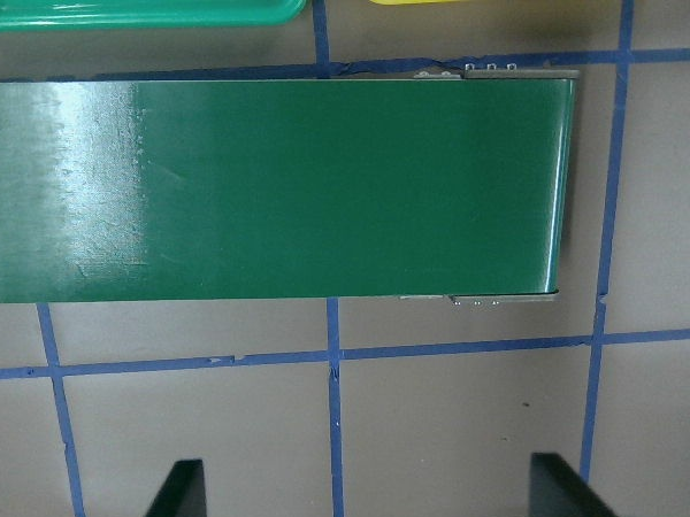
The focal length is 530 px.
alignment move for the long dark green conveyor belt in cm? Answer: left: 5.3, up: 9.4
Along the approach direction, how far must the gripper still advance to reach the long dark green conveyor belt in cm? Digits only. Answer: 21.9
